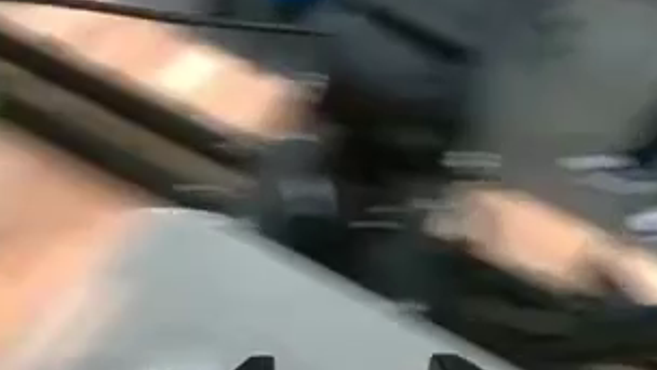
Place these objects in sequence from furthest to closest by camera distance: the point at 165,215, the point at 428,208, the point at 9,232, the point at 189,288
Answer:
the point at 428,208 > the point at 9,232 > the point at 189,288 > the point at 165,215

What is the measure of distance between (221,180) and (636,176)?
7.920ft

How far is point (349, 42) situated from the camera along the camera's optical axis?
32.8 centimetres

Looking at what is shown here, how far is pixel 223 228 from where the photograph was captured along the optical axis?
11.83 inches

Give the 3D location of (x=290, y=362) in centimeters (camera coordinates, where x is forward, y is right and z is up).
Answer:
(32.7, -1.8, -8.5)

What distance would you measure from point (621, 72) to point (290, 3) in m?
1.888

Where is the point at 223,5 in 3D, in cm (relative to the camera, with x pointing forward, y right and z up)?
(242.2, -35.6, 59.5)

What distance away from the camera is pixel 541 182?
7.851 ft

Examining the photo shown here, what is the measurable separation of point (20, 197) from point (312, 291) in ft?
0.634

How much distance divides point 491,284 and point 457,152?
122mm

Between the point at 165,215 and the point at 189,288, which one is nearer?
the point at 165,215

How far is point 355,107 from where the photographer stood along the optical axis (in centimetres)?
33.5

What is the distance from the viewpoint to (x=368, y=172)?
1.206ft

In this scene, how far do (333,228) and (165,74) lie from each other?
0.226 meters

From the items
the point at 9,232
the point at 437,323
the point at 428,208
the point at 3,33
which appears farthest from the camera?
the point at 3,33

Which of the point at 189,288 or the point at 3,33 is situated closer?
the point at 189,288

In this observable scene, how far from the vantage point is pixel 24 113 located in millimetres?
434

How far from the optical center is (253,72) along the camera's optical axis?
585mm

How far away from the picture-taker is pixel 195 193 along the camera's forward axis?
0.422 m

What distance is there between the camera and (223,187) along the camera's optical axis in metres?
0.432

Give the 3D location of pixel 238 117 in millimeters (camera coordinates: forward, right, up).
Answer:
(521, -66, 48)

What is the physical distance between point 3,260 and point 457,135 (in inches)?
9.29
